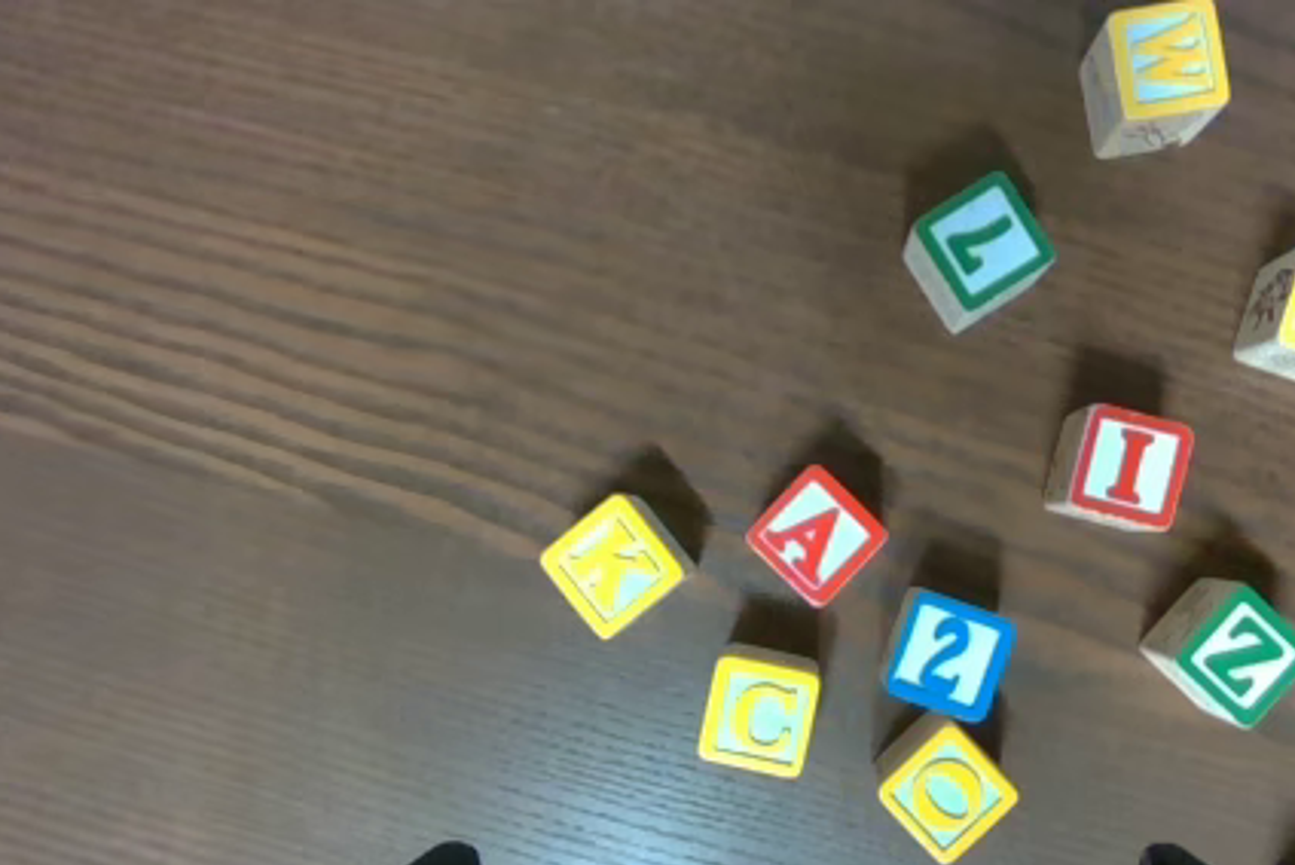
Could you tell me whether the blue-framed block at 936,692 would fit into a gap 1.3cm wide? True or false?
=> False
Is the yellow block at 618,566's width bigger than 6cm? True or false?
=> False
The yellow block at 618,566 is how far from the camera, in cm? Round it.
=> 28
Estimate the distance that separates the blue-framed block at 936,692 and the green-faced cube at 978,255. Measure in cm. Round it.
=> 12
